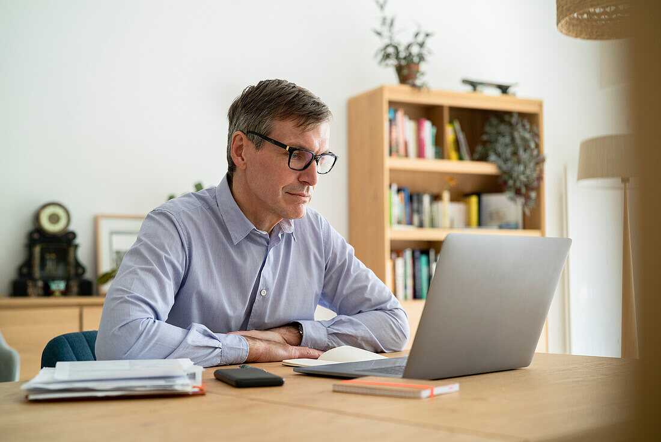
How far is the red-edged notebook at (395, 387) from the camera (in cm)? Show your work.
Opposite edges: (334, 383), (453, 392)
Real size ≈ 15.9 cm
Size in the image = sqrt((453 - 334)^2 + (392 - 383)^2) = 119 px
Focal length ≈ 610 px
Distance from the camera = focal length * real size / size in the image = 610 * 15.9 / 119 = 81.5 cm
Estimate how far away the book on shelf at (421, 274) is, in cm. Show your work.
Opposite edges: (419, 250), (419, 299)
Real size ≈ 30.9 cm
Size in the image = 299 - 250 = 49 px
Distance from the camera = focal length * real size / size in the image = 610 * 30.9 / 49 = 384.7 cm
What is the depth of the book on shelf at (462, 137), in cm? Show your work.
Opposite edges: (456, 119), (466, 160)
Real size ≈ 28.5 cm
Size in the image = sqrt((466 - 456)^2 + (160 - 119)^2) = 42 px
Distance from the camera = focal length * real size / size in the image = 610 * 28.5 / 42 = 413.9 cm
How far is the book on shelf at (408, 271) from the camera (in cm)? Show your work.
Opposite edges: (407, 248), (410, 299)
Real size ≈ 32.2 cm
Size in the image = sqrt((410 - 407)^2 + (299 - 248)^2) = 51 px
Distance from the camera = focal length * real size / size in the image = 610 * 32.2 / 51 = 385.1 cm
